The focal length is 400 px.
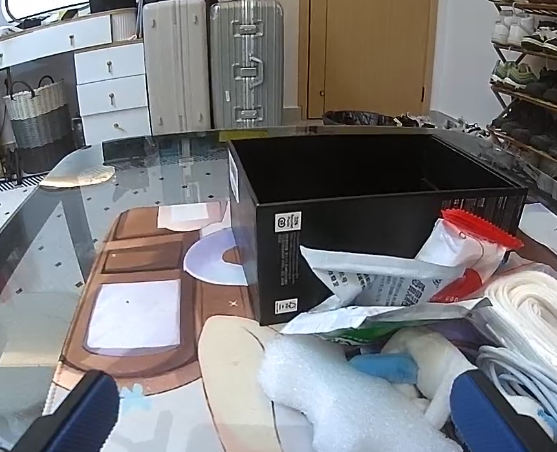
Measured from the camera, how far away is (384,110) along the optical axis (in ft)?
8.37

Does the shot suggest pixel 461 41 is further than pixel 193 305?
Yes

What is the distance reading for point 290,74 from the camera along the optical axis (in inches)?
91.51

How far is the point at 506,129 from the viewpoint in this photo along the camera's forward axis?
1.59 metres

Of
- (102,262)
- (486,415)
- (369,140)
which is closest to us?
(486,415)

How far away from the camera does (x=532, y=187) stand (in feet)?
1.41

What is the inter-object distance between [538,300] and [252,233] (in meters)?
0.15

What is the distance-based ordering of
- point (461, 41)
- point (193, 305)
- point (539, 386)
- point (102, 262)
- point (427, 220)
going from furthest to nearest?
1. point (461, 41)
2. point (102, 262)
3. point (193, 305)
4. point (427, 220)
5. point (539, 386)

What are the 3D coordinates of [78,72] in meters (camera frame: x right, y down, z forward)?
(-0.947, -0.745, 1.624)

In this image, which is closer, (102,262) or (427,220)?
(427,220)

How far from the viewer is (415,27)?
228.7 centimetres

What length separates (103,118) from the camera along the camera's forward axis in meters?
1.76

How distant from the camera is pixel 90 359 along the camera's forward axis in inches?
7.44

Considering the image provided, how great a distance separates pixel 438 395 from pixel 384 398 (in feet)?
0.07

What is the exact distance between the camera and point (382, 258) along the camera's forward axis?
0.16 m

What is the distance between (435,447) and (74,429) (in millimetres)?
118

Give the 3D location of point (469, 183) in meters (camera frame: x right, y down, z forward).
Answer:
(0.142, -0.033, 0.272)

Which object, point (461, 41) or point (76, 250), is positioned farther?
point (461, 41)

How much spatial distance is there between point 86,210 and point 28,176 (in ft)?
5.81

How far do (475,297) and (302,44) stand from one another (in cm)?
235.1

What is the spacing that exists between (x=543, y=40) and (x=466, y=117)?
102.1 centimetres

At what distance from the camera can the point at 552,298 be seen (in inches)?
6.62

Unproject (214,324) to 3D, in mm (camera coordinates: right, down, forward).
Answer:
(-36, 55, 218)
